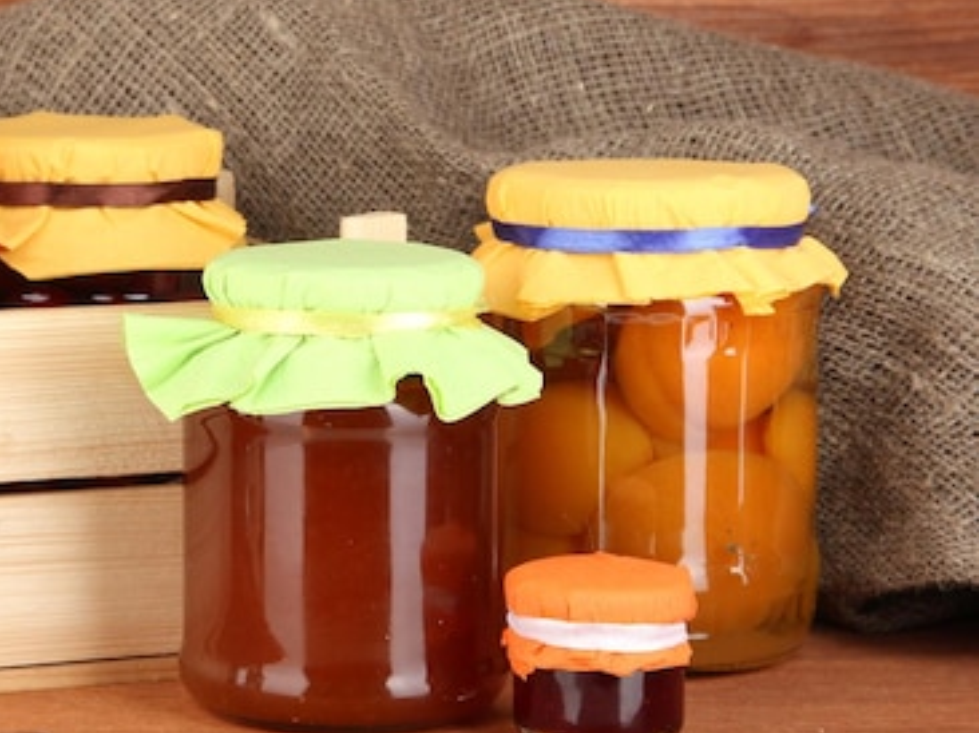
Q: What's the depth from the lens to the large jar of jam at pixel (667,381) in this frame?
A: 1.20 m.
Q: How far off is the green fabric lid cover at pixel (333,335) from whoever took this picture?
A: 1.12 m.
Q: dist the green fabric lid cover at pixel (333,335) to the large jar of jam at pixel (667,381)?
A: 0.13 m.
